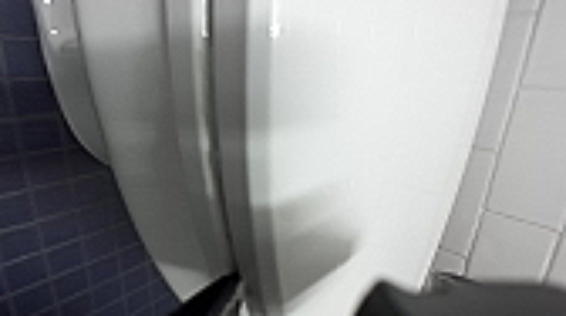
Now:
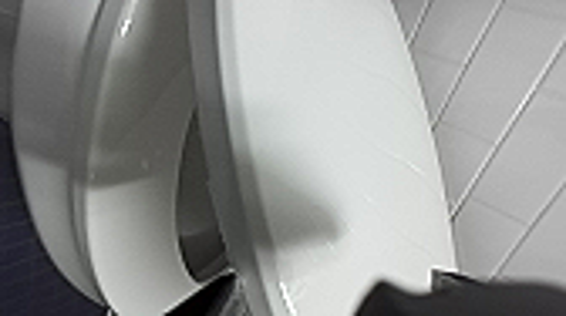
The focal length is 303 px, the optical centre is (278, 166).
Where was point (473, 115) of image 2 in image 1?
out of view
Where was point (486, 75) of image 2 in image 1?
out of view
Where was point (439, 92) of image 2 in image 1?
out of view
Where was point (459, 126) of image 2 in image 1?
out of view
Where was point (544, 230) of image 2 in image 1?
out of view
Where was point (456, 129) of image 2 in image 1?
out of view
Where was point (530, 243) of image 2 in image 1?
out of view
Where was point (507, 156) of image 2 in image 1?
out of view
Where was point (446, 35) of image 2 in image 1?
out of view
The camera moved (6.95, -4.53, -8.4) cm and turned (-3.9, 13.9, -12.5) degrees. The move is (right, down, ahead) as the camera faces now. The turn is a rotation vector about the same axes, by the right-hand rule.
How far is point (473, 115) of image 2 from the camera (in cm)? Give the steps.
Same point in image 1: out of view, so can't triangulate
Estimated depth ~ 41.6 cm
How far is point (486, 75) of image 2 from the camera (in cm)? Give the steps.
Same point in image 1: out of view, so can't triangulate
Estimated depth ~ 40.3 cm
